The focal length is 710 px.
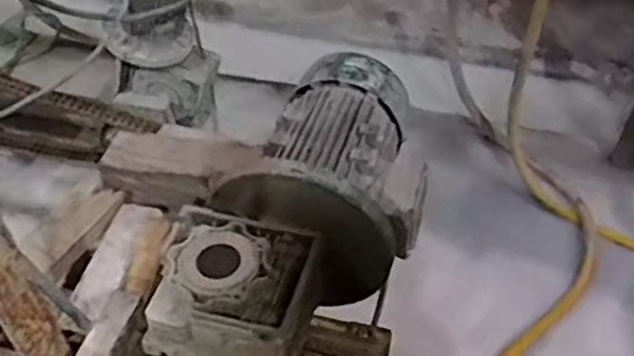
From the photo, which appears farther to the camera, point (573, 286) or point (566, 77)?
point (566, 77)

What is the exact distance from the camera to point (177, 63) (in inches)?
61.64

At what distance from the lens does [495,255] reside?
166.3 cm

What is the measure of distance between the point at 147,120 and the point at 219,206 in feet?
2.862

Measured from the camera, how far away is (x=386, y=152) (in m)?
0.774

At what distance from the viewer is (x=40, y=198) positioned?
197.9 centimetres

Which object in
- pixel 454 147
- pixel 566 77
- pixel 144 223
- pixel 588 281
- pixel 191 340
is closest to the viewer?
pixel 191 340

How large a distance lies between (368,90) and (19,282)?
40.4 centimetres

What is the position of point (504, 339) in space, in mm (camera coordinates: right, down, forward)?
(423, 365, 1596)

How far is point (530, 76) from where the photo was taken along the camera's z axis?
2.180 meters

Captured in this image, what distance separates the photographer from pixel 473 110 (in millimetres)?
1958

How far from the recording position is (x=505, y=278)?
5.382ft

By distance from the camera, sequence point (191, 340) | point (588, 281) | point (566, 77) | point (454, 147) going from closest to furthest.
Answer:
point (191, 340) → point (588, 281) → point (454, 147) → point (566, 77)

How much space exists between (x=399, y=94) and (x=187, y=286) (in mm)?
346

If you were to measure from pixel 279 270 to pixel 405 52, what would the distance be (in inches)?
66.00

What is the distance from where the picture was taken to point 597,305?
5.198 feet

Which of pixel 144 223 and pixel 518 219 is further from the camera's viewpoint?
pixel 518 219

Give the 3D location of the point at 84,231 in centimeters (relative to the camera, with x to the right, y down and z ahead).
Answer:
(-33.0, 7.6, 104.1)

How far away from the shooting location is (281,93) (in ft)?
6.684

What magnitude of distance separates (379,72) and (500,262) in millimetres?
968

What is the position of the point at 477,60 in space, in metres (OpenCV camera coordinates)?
(0.499, -0.364, 2.178)

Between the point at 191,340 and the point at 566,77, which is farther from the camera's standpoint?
the point at 566,77

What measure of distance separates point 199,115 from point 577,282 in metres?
0.958
